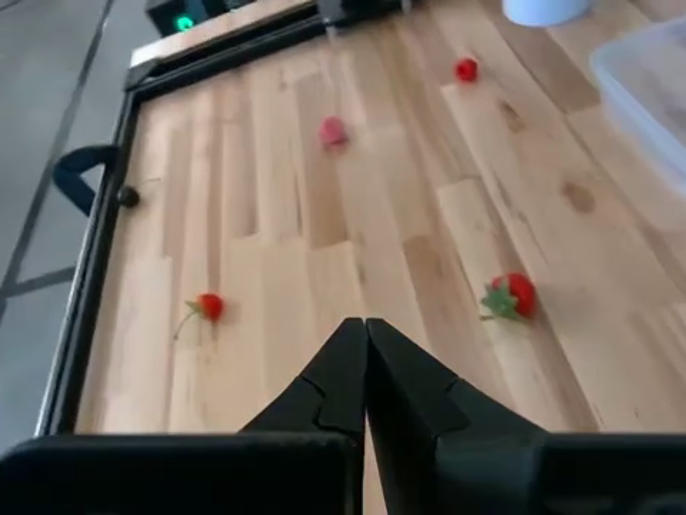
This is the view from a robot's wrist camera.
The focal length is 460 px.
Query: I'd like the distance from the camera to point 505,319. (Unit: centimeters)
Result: It's 34.8 centimeters away.
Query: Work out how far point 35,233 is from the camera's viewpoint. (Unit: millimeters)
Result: Roughly 2070 millimeters from the viewpoint.
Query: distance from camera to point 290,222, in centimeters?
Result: It's roughly 46.8 centimeters from the lens.
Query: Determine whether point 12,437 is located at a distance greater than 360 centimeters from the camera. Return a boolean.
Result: false
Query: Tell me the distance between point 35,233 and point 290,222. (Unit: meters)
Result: 2.105 meters
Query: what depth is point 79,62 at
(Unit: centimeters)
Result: Maybe 300.5 centimeters.
